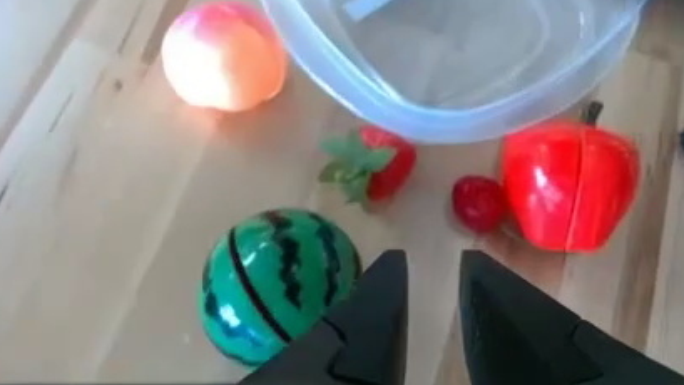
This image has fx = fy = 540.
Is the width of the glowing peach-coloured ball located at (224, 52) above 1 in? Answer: yes
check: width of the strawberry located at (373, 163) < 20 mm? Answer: no
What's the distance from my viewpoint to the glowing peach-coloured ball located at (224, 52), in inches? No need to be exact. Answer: 9 in
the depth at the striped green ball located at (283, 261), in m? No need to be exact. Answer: 0.18 m
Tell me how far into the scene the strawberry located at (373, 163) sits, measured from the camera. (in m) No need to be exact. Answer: 0.23 m
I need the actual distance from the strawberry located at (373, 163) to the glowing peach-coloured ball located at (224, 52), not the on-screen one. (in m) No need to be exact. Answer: 0.08 m
